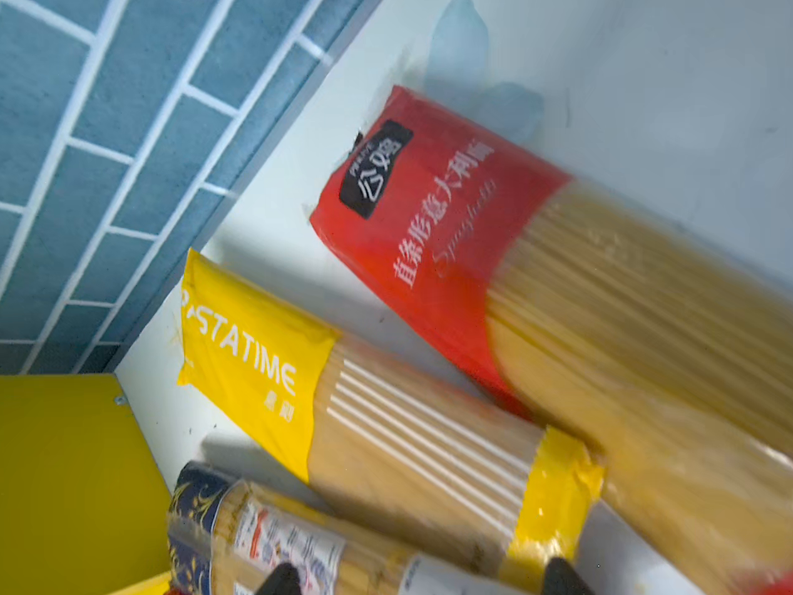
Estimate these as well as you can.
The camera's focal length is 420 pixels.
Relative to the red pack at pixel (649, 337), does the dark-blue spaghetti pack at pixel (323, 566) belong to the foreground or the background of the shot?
the background
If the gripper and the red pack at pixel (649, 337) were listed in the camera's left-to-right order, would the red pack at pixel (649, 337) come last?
yes
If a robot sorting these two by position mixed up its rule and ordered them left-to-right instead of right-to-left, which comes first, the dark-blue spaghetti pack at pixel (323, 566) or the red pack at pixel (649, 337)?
the dark-blue spaghetti pack
